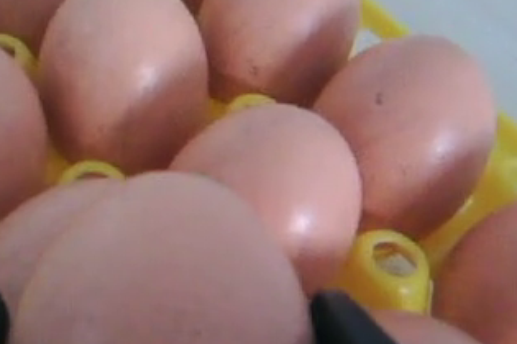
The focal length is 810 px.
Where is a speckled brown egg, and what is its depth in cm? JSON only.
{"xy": [412, 102], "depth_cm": 18.2}
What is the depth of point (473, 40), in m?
0.319
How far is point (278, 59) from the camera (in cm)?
20.8
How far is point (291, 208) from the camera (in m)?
0.158
